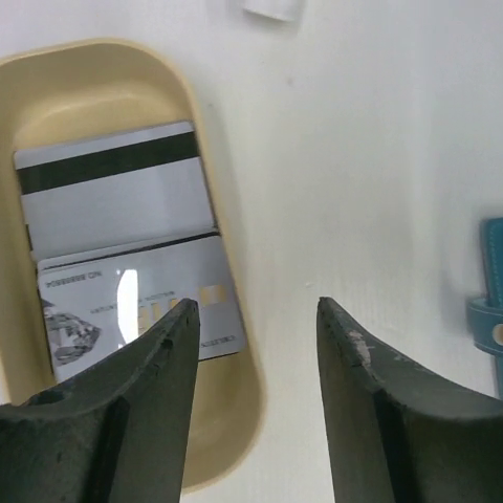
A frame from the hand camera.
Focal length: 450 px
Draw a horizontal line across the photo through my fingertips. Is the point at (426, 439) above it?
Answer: No
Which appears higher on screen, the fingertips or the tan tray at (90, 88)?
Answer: The tan tray at (90, 88)
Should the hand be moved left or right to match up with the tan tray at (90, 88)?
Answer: Left
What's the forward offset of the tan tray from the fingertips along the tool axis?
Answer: About 11.8 centimetres
